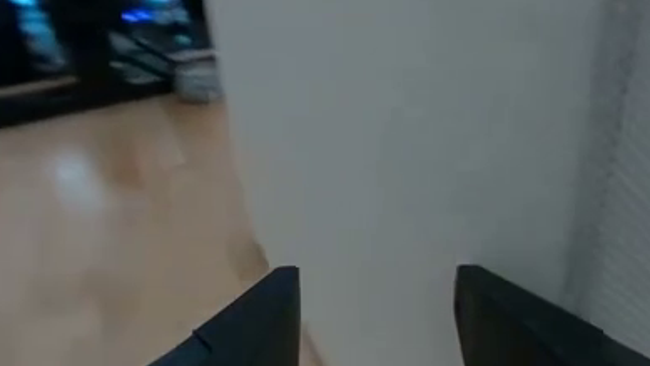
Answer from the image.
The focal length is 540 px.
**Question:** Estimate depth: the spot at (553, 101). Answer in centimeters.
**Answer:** About 8.4 centimeters.

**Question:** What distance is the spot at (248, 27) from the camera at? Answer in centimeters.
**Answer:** Somewhere near 24.9 centimeters.

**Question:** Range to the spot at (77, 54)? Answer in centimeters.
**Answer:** I'd estimate 65.7 centimeters.

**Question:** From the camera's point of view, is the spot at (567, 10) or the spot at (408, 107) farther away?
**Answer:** The spot at (408, 107) is the farther one.

